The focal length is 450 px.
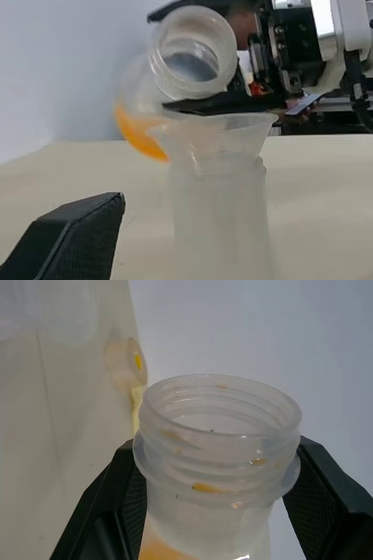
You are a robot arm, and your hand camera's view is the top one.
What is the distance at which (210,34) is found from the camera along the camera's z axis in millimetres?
263

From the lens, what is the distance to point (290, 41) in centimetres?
25.9

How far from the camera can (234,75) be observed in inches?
10.66

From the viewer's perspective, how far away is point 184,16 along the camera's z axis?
25.8cm

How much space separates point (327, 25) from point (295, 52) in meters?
0.023

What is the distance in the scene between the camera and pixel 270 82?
27.5cm

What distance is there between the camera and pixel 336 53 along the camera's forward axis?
0.261m

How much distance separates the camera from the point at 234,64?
0.263 meters

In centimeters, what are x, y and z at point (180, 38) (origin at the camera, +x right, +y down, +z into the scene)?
(-0.3, -5.8, 26.4)

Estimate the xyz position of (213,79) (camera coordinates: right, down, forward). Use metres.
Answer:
(0.016, -0.036, 0.265)

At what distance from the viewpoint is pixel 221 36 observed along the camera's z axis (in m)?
0.262

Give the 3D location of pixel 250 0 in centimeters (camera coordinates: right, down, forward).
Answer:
(3.9, -8.4, 27.3)

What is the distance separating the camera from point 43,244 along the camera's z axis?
72 millimetres
